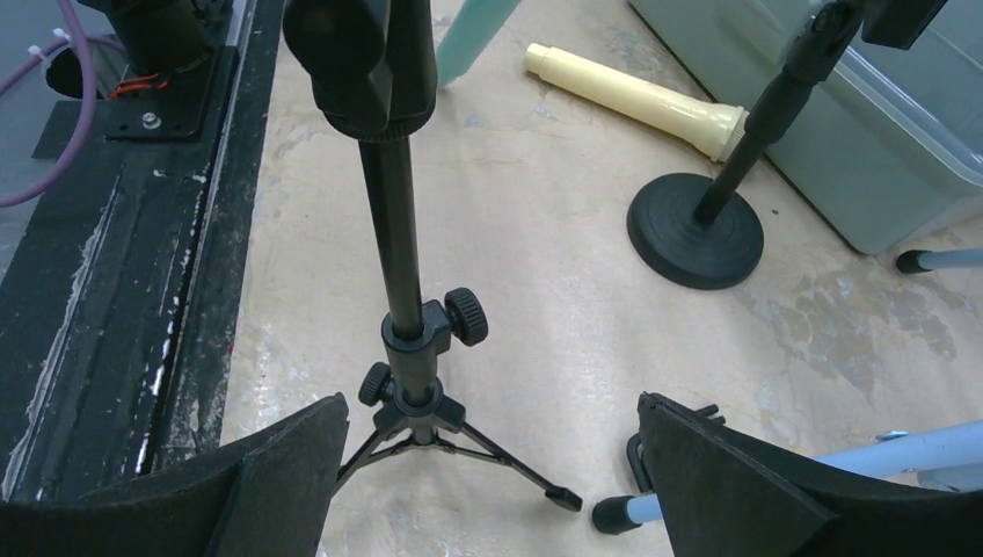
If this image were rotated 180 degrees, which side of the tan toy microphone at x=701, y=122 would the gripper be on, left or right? right
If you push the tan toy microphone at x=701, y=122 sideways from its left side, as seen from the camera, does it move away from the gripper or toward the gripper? away from the gripper
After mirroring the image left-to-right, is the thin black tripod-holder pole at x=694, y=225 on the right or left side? left
